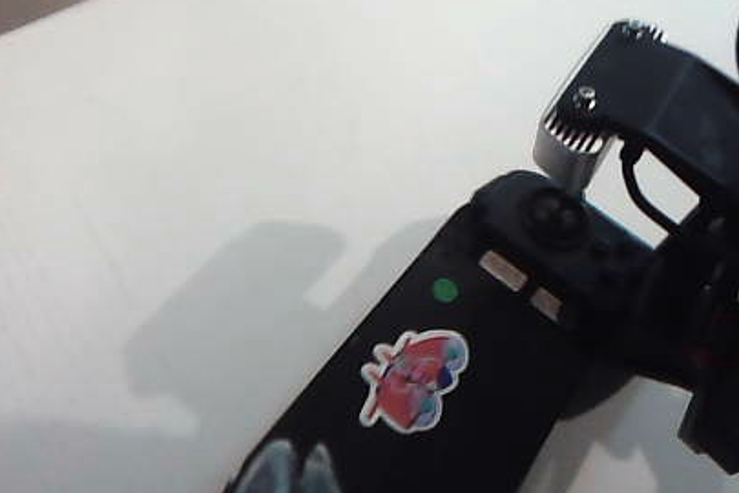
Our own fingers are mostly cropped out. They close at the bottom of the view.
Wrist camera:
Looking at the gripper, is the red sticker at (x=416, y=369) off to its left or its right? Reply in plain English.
To reach the red sticker at (x=416, y=369), the hand has to go right.
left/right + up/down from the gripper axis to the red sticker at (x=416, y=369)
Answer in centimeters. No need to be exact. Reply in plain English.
The in-plane displacement from the gripper axis to the red sticker at (x=416, y=369) amounts to 2 cm right and 14 cm down.
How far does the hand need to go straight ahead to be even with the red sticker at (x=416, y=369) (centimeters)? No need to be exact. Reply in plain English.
The axial distance from the jaws to the red sticker at (x=416, y=369) is 17 cm.
